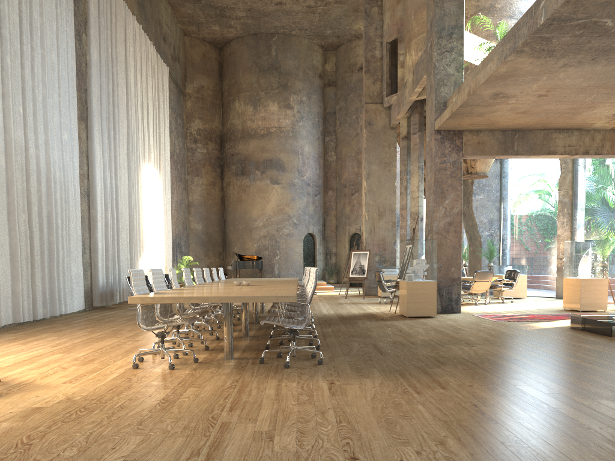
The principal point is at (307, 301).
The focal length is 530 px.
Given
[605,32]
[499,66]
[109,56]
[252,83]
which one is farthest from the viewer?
[252,83]

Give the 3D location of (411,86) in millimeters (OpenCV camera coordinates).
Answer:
(2852, -5941, 14528)

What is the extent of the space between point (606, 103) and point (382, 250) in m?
9.40

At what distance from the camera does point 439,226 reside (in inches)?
440

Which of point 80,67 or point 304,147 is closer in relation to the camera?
point 80,67

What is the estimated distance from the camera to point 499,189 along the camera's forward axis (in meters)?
17.5

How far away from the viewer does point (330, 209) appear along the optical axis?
26.4m

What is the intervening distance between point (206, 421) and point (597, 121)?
34.1 feet

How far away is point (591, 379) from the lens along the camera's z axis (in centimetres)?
474

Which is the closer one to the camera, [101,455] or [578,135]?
[101,455]

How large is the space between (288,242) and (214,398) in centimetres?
2072

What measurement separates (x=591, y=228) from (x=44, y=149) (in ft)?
107

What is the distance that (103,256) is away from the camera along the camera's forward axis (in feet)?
43.7

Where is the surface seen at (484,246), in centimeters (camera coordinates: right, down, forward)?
(594, -186, 1767)

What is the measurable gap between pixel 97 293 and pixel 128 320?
3175 mm

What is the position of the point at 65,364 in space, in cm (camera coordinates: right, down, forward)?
(-262, 68, 572)

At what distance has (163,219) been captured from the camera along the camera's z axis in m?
19.1

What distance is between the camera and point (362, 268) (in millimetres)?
16471

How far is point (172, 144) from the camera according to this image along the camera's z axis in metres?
21.6

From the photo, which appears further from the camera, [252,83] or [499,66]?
[252,83]

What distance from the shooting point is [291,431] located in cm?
332

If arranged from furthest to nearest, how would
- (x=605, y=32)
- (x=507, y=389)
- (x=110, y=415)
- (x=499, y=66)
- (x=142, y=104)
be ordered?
(x=142, y=104), (x=499, y=66), (x=605, y=32), (x=507, y=389), (x=110, y=415)

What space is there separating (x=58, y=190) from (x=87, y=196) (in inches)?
75.7
